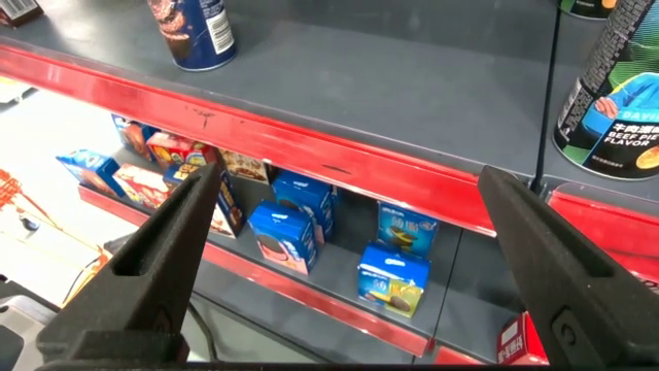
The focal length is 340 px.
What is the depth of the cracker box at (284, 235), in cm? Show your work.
True size ≈ 12.2 cm
Edge pixels: (249, 221), (316, 248)
Apparent size = sqrt((316 - 249)^2 + (248 - 221)^2) = 72 px
Distance = focal length * true size / apparent size = 340 * 12.2 / 72 = 57.6 cm
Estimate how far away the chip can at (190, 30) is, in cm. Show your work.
True size ≈ 6.0 cm
Edge pixels: (164, 38), (228, 21)
Apparent size = sqrt((228 - 164)^2 + (38 - 21)^2) = 66 px
Distance = focal length * true size / apparent size = 340 * 6.0 / 66 = 30.9 cm
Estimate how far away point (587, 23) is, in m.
0.330
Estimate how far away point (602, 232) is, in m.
0.219
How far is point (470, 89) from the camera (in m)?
0.284
